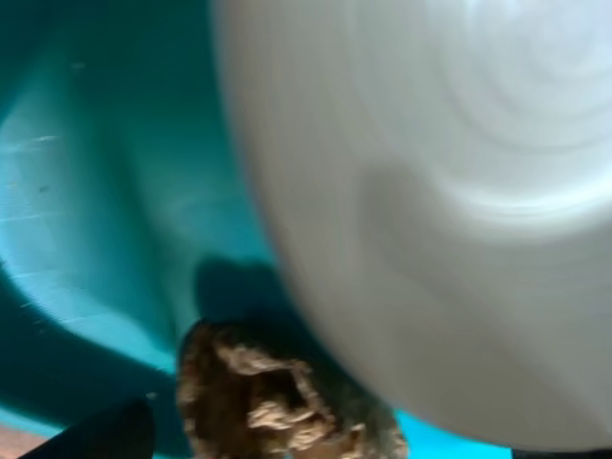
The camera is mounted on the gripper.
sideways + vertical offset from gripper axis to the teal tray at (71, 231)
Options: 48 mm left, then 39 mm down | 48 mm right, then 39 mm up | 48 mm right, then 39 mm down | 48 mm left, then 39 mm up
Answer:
48 mm left, then 39 mm up
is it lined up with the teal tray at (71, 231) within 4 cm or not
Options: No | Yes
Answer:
No
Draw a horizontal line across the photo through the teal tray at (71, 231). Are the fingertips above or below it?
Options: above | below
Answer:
below
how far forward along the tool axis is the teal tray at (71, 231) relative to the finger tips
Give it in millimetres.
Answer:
8 mm
